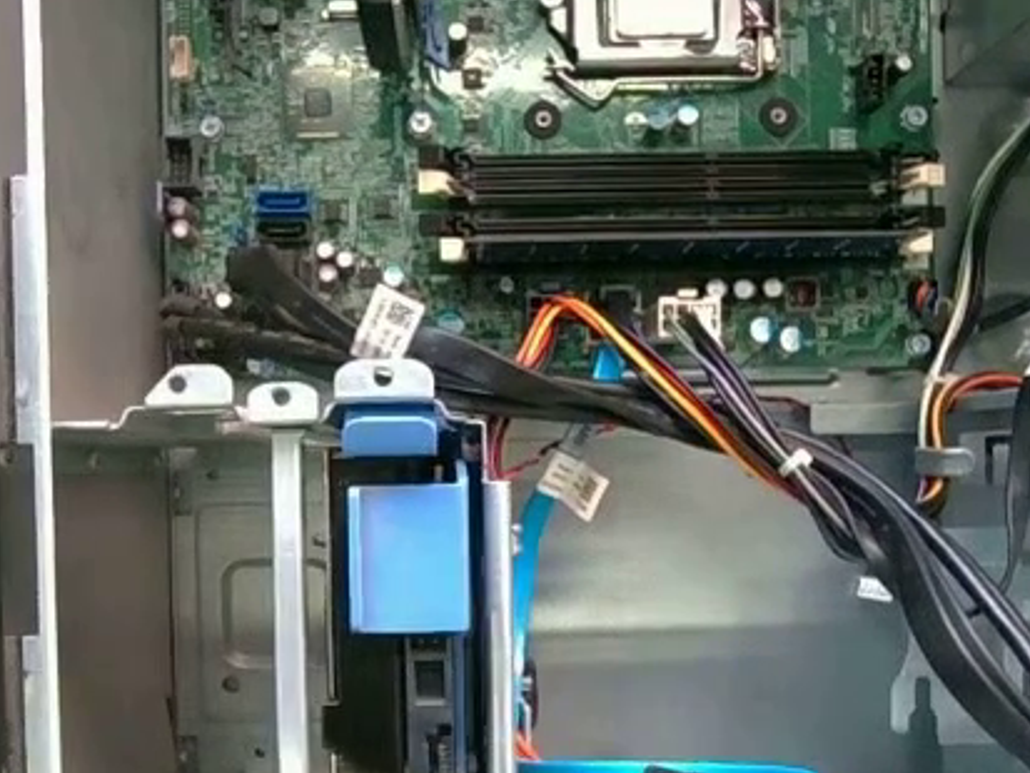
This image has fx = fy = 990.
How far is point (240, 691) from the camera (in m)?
0.327
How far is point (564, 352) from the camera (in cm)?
30.9
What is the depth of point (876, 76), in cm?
30.5
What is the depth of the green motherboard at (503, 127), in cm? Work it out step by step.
Physical size ≈ 24.4 cm
Edge pixels: (165, 127), (933, 127)
Size in the image = 933 − 165 = 768 px
Distance from the camera = focal length × physical size / size in the image = 990 × 24.4 / 768 = 31.5 cm
